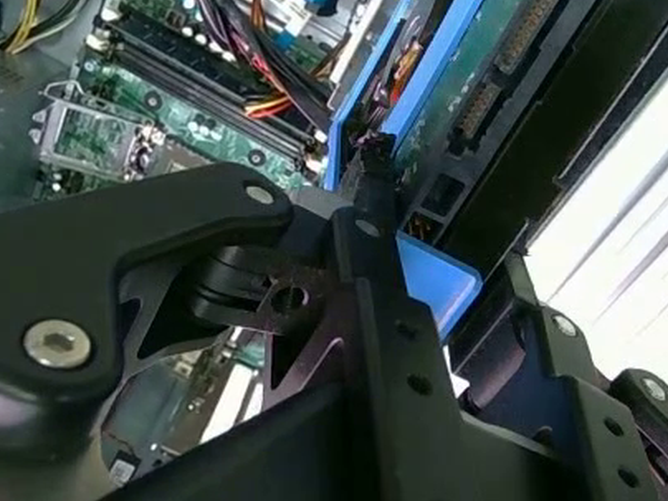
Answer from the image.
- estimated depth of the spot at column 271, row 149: 17.1 inches
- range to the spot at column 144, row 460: 16.3 inches
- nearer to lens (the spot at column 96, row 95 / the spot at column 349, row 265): the spot at column 349, row 265
